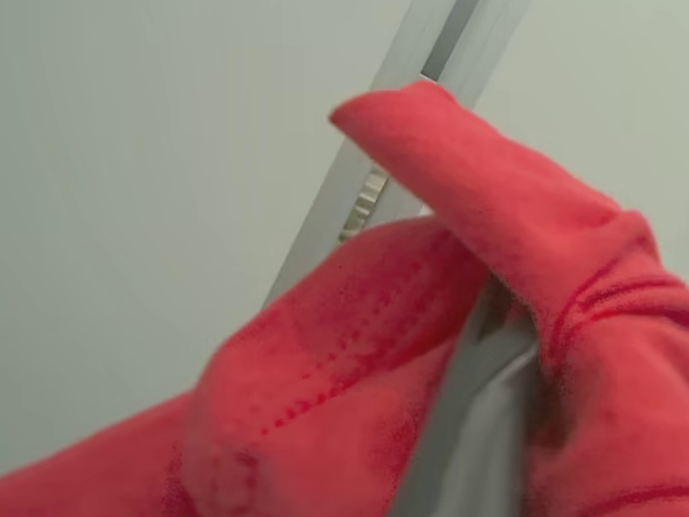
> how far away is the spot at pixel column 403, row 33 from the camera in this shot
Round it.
51 centimetres
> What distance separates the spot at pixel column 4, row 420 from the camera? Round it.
56 centimetres
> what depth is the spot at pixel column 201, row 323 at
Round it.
57 centimetres
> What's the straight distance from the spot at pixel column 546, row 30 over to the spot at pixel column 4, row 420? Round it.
50 centimetres
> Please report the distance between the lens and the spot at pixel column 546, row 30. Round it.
51 centimetres
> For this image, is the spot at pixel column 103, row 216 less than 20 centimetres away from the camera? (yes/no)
no
